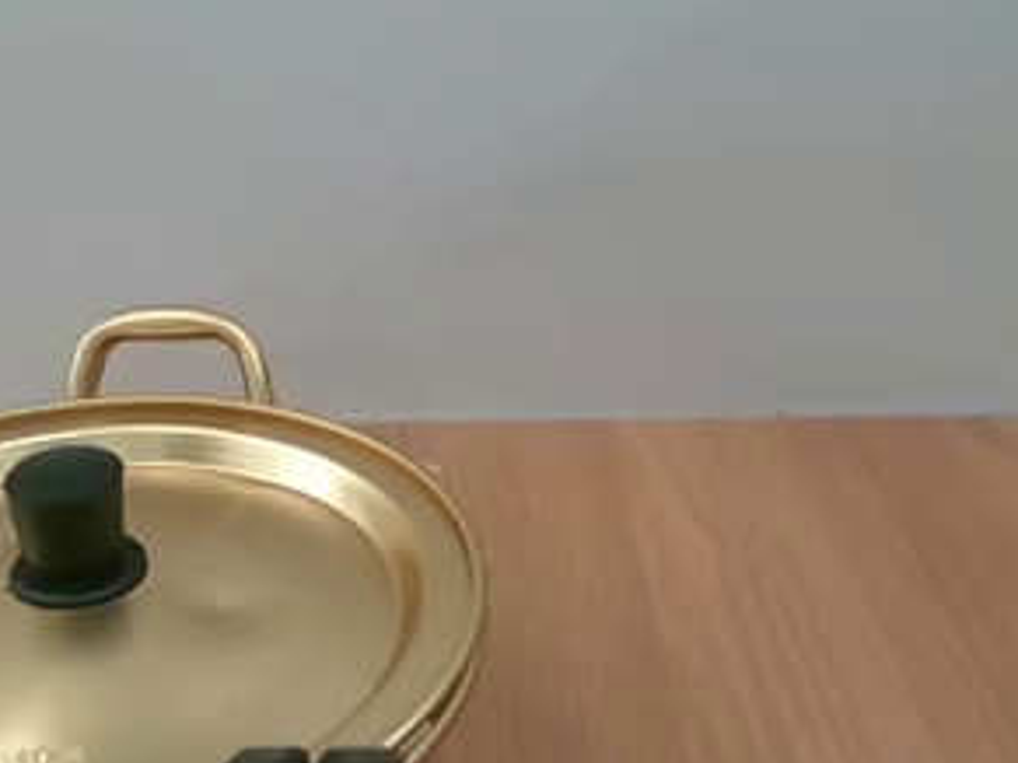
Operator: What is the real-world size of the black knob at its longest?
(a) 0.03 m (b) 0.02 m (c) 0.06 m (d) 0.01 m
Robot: a
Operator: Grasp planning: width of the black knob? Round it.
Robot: 0.02 m
